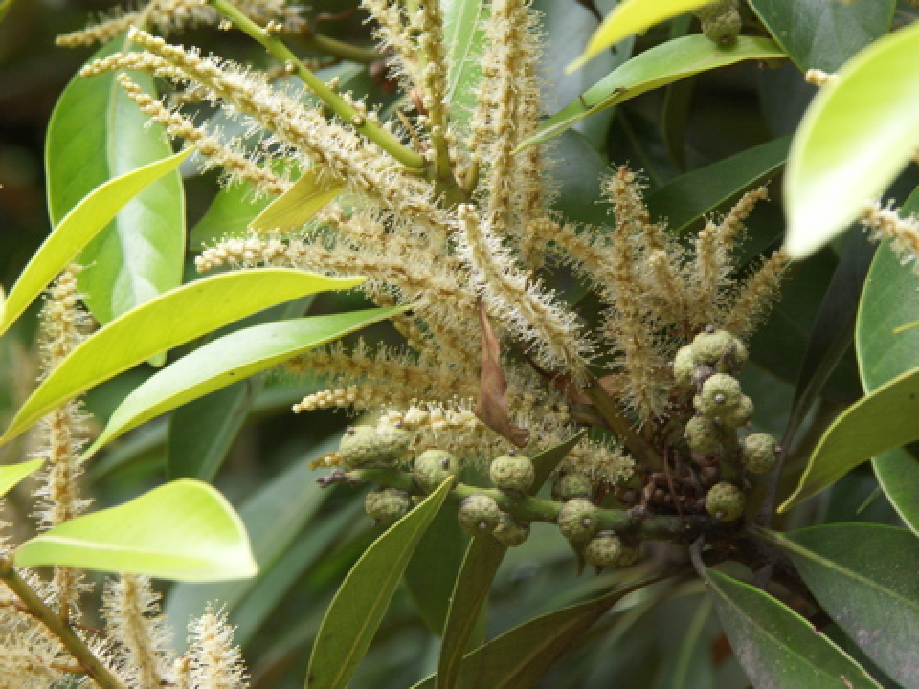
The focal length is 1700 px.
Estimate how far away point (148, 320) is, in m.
0.396
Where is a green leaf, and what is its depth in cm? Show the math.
Pixel: (228, 364)
Opposite edges: (83, 456), (401, 307)
Size in the image = √((401 - 83)² + (456 - 307)²) = 351 px
Actual size ≈ 8.8 cm
Depth = focal length · actual size / size in the image = 1700 · 8.8 / 351 = 42.6 cm
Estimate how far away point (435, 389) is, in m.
0.464
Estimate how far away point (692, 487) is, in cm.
46.7
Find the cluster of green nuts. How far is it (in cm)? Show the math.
Pixel: (720, 420)
Opposite edges: (707, 330), (736, 519)
Size in the image = √((736 - 707)² + (519 - 330)²) = 191 px
Actual size ≈ 4.8 cm
Depth = focal length · actual size / size in the image = 1700 · 4.8 / 191 = 42.7 cm
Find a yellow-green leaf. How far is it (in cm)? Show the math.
Pixel: (154, 538)
Opposite edges: (18, 548), (246, 534)
Size in the image = √((246 - 18)² + (548 - 534)²) = 228 px
Actual size ≈ 4.7 cm
Depth = focal length · actual size / size in the image = 1700 · 4.7 / 228 = 35.0 cm
